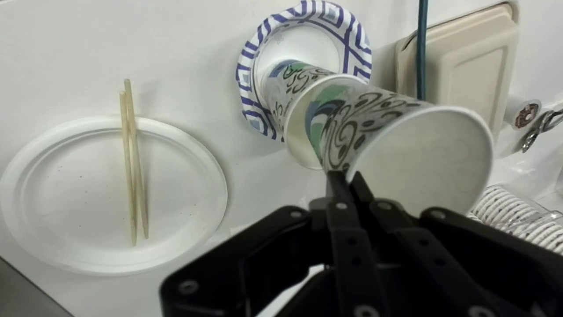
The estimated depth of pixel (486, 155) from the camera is 182 millimeters.
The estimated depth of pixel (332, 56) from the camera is 362 millimeters.
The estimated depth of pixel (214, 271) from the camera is 91 millimeters.
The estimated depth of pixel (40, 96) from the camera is 293 millimeters.
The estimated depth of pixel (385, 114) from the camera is 165 millimeters.
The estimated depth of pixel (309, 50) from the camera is 351 millimeters.
